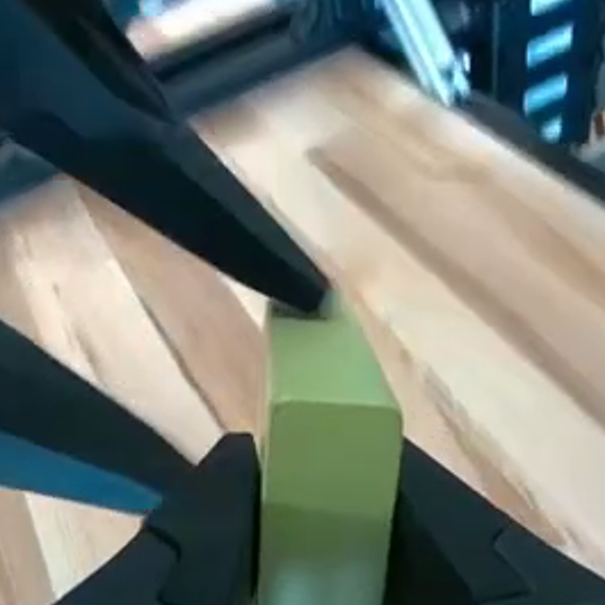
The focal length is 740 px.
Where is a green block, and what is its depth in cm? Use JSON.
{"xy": [323, 476], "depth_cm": 8.1}
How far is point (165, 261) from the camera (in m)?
0.413
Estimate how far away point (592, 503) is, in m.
0.267
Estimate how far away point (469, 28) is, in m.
0.555
